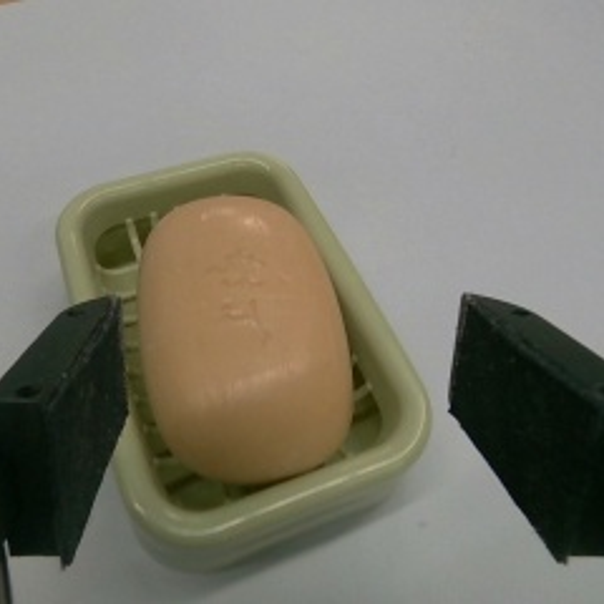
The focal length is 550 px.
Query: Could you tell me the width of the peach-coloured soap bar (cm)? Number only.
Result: 5.4
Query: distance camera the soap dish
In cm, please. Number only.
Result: 12.9
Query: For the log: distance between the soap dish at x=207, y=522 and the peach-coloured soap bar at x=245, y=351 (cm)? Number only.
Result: 4.2
